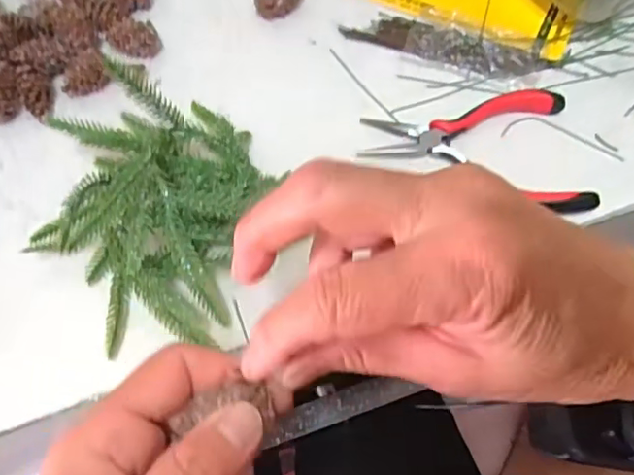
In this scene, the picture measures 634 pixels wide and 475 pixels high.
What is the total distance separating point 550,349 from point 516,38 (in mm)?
304

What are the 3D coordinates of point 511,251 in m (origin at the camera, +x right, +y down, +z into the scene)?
(0.049, 0.004, 0.147)

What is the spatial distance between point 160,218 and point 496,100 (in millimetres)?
224

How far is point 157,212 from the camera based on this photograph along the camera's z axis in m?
0.297

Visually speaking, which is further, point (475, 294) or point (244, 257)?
point (244, 257)

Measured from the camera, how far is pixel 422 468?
446 millimetres

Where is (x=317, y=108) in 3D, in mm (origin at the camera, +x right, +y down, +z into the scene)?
(0, -86, 384)

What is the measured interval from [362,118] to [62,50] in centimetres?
20.4

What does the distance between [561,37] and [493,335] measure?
32.0 cm

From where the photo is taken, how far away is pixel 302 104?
0.386 meters

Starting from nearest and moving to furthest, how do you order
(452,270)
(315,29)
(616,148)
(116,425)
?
(452,270), (116,425), (616,148), (315,29)

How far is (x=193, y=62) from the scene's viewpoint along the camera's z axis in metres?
0.397

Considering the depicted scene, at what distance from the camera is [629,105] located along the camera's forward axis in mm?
388

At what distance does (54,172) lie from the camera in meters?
0.352

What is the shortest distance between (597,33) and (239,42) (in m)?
0.249

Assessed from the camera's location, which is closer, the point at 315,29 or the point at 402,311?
the point at 402,311

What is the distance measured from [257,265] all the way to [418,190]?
0.056 m

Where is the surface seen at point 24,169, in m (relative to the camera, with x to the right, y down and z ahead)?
(-0.184, -0.043, 0.353)

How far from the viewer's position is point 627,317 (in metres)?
0.168

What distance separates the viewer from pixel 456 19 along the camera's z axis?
0.405m

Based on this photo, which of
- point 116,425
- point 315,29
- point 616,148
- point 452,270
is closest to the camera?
point 452,270

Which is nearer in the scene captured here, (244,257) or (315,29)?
(244,257)

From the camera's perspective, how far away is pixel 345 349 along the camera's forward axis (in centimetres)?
18.0
